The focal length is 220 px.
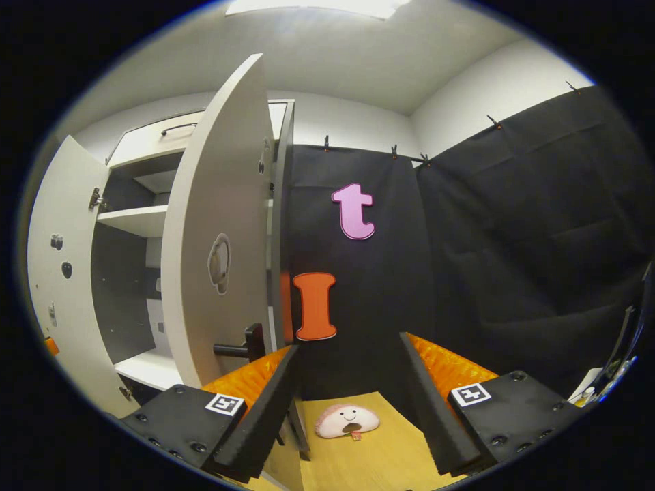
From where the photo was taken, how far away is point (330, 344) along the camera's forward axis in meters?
0.849

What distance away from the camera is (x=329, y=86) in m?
1.520

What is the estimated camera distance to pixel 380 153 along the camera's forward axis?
1079 mm

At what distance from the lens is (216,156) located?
0.149m

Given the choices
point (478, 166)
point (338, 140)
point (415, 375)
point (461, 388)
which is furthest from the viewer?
point (338, 140)

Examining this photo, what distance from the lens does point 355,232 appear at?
3.085 ft

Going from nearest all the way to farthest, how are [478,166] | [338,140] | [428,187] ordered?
[478,166] < [428,187] < [338,140]

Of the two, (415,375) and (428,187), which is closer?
(415,375)

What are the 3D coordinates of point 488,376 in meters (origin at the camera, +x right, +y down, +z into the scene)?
(0.077, 0.072, 0.066)

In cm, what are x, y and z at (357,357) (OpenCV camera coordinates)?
(12.5, 56.5, 84.5)

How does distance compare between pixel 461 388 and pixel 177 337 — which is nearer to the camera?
pixel 461 388

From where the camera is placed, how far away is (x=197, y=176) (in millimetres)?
122

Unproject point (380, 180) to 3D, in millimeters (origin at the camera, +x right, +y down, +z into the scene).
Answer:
(261, -372, 1027)

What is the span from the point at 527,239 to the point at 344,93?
202.9cm

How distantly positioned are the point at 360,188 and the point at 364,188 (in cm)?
1.7

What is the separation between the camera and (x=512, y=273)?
596 millimetres

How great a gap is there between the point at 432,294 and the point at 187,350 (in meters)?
1.020

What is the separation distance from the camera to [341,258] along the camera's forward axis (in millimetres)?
916

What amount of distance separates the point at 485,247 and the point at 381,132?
1.428 meters

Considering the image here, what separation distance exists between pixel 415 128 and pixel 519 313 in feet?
6.243

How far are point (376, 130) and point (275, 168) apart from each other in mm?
1616

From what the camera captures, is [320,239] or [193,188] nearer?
[193,188]

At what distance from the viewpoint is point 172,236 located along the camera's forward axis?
10.7 centimetres
